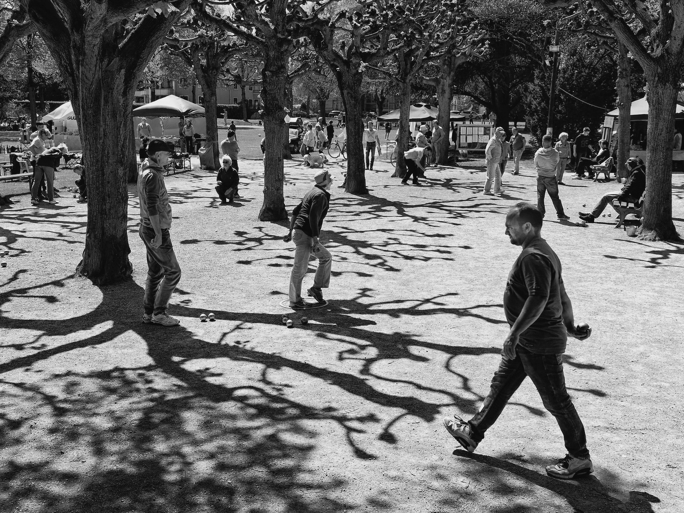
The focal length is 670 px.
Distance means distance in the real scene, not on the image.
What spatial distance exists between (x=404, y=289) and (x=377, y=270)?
1.08 m

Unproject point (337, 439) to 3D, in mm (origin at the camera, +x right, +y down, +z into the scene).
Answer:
(-28, 1272, 4656)

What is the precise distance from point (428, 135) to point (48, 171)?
18128 mm

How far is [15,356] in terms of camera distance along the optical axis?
20.5ft

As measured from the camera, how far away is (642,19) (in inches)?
470

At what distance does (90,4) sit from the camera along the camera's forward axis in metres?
7.79

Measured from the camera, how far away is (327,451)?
14.7ft

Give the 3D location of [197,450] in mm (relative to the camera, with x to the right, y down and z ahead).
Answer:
(-963, 1296, 4459)

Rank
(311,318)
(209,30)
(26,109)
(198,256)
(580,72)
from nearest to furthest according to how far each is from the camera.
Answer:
(311,318) → (198,256) → (209,30) → (580,72) → (26,109)

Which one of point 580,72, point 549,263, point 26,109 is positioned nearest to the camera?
point 549,263

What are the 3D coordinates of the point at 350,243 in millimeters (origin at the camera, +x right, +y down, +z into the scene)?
(146, -230, 11767)

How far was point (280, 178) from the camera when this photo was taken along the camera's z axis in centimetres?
1381

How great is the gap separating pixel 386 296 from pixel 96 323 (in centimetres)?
345

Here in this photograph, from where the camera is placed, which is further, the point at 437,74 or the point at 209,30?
the point at 437,74

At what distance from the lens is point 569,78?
3101 cm

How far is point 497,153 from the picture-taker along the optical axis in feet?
58.1

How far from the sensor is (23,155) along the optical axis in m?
22.6

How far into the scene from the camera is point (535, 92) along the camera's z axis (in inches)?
1246

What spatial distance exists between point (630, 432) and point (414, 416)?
1.52m

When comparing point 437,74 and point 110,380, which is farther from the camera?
point 437,74

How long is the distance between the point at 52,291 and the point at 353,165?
10902 millimetres

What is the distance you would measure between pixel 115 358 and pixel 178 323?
1035 millimetres

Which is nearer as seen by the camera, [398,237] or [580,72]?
[398,237]
